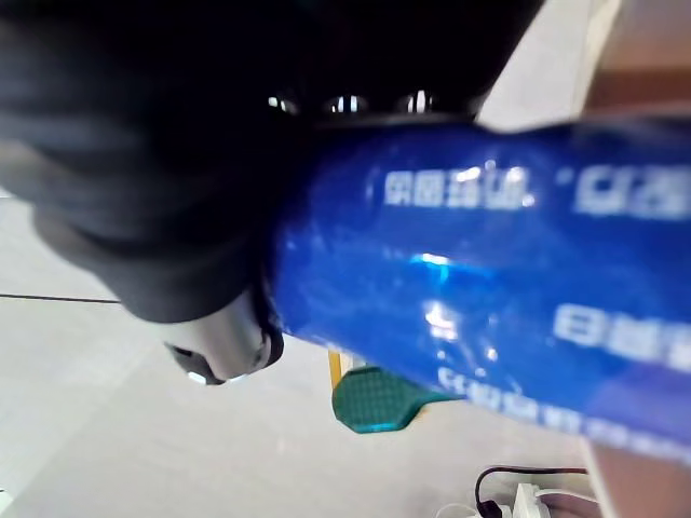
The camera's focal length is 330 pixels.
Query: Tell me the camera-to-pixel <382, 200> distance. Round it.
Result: 6 centimeters
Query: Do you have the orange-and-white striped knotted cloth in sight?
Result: no
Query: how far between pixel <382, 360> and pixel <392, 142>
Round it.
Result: 4 centimeters
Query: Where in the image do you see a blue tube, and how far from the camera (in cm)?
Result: <487, 282>, 5 centimeters
